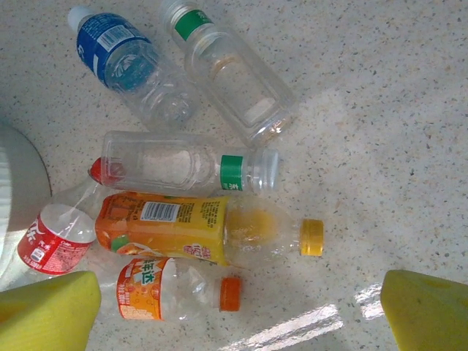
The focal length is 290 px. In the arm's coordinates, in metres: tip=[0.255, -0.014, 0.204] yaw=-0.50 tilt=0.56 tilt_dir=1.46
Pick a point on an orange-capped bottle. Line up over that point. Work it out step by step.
Orange-capped bottle: at (168, 289)
Spot straight below the gripper: (280, 230)
Offset right in the image: about -0.103 m
Offset up in the image: about -0.056 m
Image right, in the arm's axes = (cos(yaw), sin(yaw)) = (cos(-0.50), sin(-0.50)) = (0.878, -0.479)
Image up, in the arm's axes = (-sin(yaw), cos(yaw)) = (0.479, 0.878)
Move = offset right * image right + offset up * image up = -0.103 * (0.878, -0.479) + (-0.056) * (0.479, 0.878) = (-0.117, 0.000) m
Target = tip + move = (0.255, -0.014) + (-0.117, 0.000) = (0.138, -0.014) m
Distance to move = sqrt((-0.117)^2 + 0.000^2) = 0.117 m
Lined up to begin with (within 0.02 m)? 0.117 >= 0.02, so no
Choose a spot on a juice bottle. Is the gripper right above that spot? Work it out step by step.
Juice bottle: at (190, 231)
Spot straight below the gripper: (280, 230)
Offset right in the image: about -0.074 m
Offset up in the image: about 0.000 m
Image right, in the arm's axes = (cos(yaw), sin(yaw)) = (cos(-0.50), sin(-0.50)) = (0.878, -0.479)
Image up, in the arm's axes = (-sin(yaw), cos(yaw)) = (0.479, 0.878)
Move = offset right * image right + offset up * image up = -0.074 * (0.878, -0.479) + 0.000 * (0.479, 0.878) = (-0.065, 0.035) m
Target = tip + move = (0.255, -0.014) + (-0.065, 0.035) = (0.190, 0.021) m
Distance to move = sqrt((-0.065)^2 + 0.035^2) = 0.074 m
Lined up (within 0.02 m)? 0.074 >= 0.02, so no
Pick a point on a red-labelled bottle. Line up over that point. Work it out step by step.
Red-labelled bottle: at (55, 238)
Spot straight below the gripper: (280, 230)
Offset right in the image: about -0.215 m
Offset up in the image: about -0.011 m
Image right, in the arm's axes = (cos(yaw), sin(yaw)) = (cos(-0.50), sin(-0.50)) = (0.878, -0.479)
Image up, in the arm's axes = (-sin(yaw), cos(yaw)) = (0.479, 0.878)
Move = offset right * image right + offset up * image up = -0.215 * (0.878, -0.479) + (-0.011) * (0.479, 0.878) = (-0.194, 0.093) m
Target = tip + move = (0.255, -0.014) + (-0.194, 0.093) = (0.061, 0.079) m
Distance to move = sqrt((-0.194)^2 + 0.093^2) = 0.215 m
Lined up to begin with (within 0.02 m)? 0.215 >= 0.02, so no
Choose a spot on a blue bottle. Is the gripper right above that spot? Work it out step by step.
Blue bottle: at (121, 55)
Spot straight below the gripper: (280, 230)
Offset right in the image: about -0.140 m
Offset up in the image: about 0.158 m
Image right, in the arm's axes = (cos(yaw), sin(yaw)) = (cos(-0.50), sin(-0.50)) = (0.878, -0.479)
Image up, in the arm's axes = (-sin(yaw), cos(yaw)) = (0.479, 0.878)
Move = offset right * image right + offset up * image up = -0.140 * (0.878, -0.479) + 0.158 * (0.479, 0.878) = (-0.047, 0.206) m
Target = tip + move = (0.255, -0.014) + (-0.047, 0.206) = (0.208, 0.192) m
Distance to move = sqrt((-0.047)^2 + 0.206^2) = 0.211 m
Lined up (within 0.02 m)? 0.211 >= 0.02, so no
